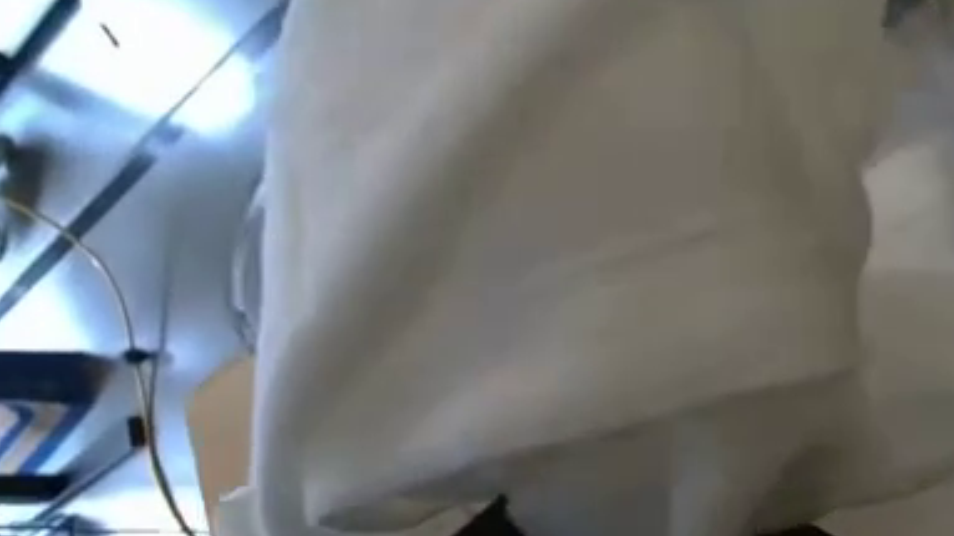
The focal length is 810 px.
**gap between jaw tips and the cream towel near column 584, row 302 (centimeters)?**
Approximately 4.0 centimeters

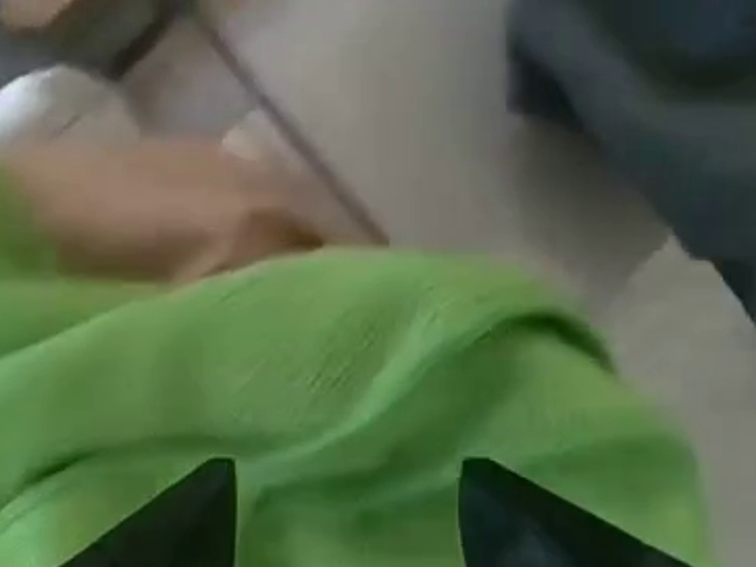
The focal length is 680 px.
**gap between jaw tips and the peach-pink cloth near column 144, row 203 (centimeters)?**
Approximately 9.5 centimeters

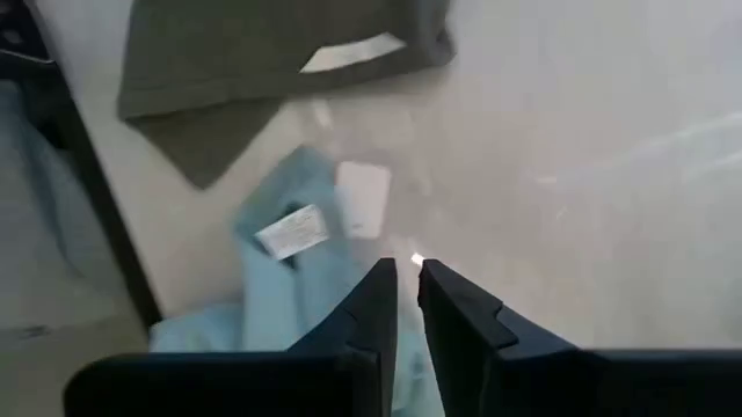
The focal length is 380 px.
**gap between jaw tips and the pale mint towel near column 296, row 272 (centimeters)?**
Approximately 14.8 centimeters

